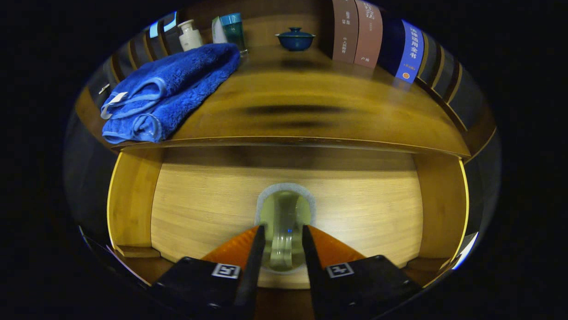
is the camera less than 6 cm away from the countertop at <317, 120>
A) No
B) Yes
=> A) No
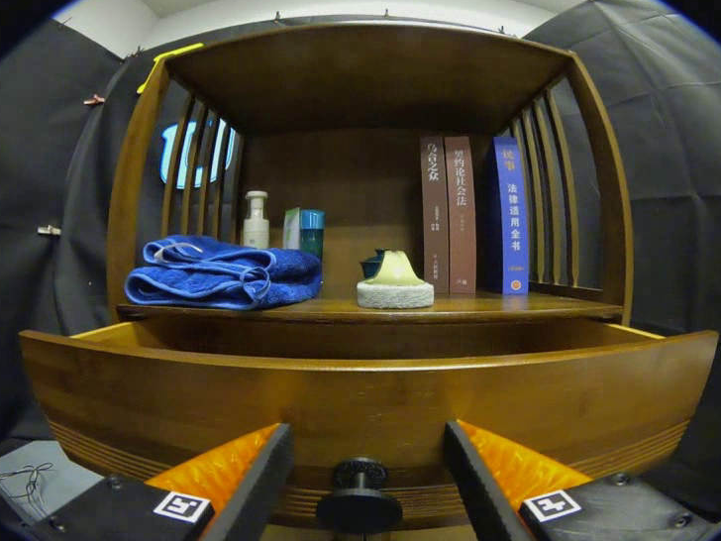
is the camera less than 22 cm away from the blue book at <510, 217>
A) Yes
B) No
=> B) No
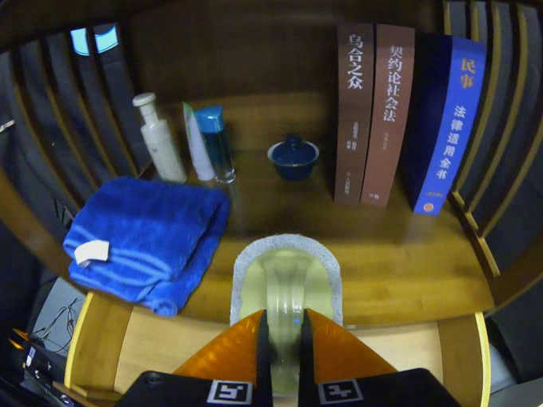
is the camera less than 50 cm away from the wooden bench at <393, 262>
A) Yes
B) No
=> A) Yes
